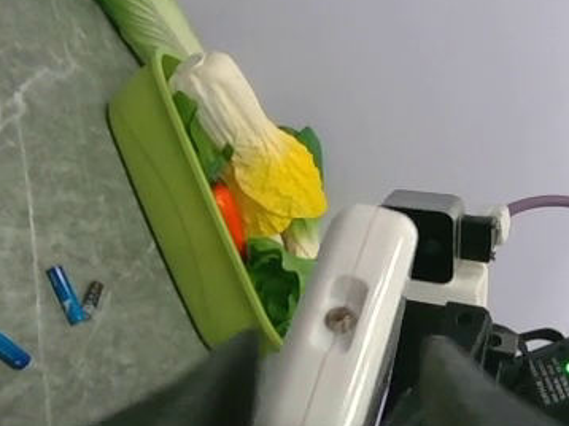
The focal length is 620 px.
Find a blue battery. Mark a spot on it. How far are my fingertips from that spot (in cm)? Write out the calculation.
Where the fingertips would meet: at (341, 346), depth ≈ 14.9 cm
Blue battery: at (59, 280), depth ≈ 43.8 cm
Ahead = object depth - fingertip depth = 43.8 - 14.9 = 28.9 cm
Right of the fingertips ≈ -21.1 cm
Down from the fingertips ≈ -1.2 cm
Straight-line distance = sqrt(ahead^2 + right^2 + down^2) = sqrt(28.9^2 + (-21.1)^2 + (-1.2)^2) = 35.8 cm
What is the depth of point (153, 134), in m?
0.606
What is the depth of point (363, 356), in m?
0.126
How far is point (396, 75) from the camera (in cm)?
86.7
